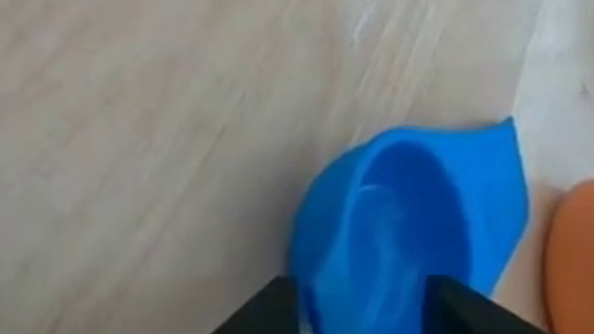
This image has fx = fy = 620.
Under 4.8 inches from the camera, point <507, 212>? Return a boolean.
False
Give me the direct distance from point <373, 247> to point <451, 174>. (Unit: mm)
23 millimetres
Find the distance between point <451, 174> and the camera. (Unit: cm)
13 centimetres
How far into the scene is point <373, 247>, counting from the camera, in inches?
5 inches
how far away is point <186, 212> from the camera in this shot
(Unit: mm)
102 millimetres
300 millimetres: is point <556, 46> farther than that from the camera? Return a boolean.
False
